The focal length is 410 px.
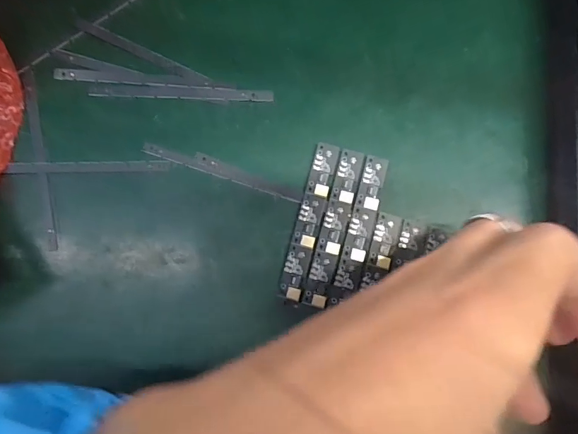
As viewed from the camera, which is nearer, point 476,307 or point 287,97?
point 476,307

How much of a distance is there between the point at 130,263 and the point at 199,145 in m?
0.068

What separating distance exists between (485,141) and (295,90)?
0.316 feet

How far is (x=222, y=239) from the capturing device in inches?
7.98

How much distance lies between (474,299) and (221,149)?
13.9cm

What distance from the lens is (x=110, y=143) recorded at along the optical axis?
20.8cm

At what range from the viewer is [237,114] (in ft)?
0.676

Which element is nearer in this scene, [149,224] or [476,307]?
[476,307]

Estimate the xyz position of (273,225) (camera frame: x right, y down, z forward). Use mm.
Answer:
(-8, 4, 200)

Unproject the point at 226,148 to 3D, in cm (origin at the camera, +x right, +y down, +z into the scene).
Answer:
(-3.1, -3.4, 20.6)

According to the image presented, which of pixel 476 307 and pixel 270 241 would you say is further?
pixel 270 241

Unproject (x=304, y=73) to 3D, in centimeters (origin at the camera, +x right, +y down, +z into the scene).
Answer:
(0.8, -7.3, 21.0)

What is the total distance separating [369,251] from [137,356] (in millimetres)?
121

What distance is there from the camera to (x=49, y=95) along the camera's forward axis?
21.1 centimetres

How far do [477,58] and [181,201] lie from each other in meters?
0.164

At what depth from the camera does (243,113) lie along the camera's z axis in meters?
0.206

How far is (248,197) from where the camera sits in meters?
0.203

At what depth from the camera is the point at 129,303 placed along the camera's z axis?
0.203 m

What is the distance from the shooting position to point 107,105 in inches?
8.30

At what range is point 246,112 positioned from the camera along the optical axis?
0.206m

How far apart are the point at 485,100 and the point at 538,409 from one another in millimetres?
139
